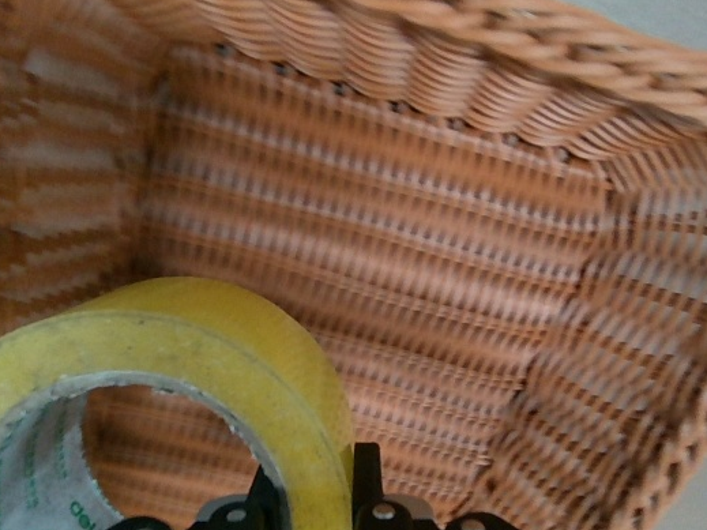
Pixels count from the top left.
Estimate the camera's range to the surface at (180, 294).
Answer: roughly 0.130 m
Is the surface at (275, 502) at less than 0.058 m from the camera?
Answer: no
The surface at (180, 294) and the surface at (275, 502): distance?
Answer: roughly 0.056 m
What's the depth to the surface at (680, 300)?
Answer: roughly 0.171 m
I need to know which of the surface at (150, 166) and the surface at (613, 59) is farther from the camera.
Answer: the surface at (150, 166)
